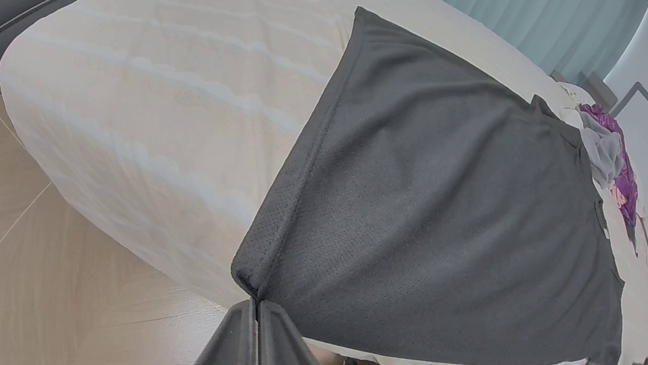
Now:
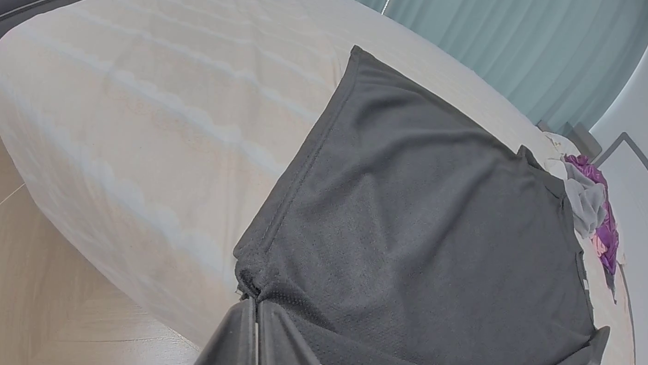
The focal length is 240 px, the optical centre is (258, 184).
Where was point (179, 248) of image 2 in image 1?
[217, 210]
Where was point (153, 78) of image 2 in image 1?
[169, 61]
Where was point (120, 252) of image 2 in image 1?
[158, 227]
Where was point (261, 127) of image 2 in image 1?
[278, 93]
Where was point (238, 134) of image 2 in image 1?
[258, 102]
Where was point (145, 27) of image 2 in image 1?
[150, 14]
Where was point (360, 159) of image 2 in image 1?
[375, 114]
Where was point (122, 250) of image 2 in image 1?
[161, 224]
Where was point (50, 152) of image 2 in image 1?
[80, 143]
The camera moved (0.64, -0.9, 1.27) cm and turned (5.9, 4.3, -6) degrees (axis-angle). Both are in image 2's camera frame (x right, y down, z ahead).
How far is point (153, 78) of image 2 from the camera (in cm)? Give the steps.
In image 1: (169, 61)
Lens distortion: too large to triangulate
Depth by eye ≈ 19.3 cm
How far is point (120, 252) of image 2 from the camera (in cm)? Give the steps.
In image 1: (158, 227)
Lens distortion: too large to triangulate
Depth by eye ≈ 18.1 cm
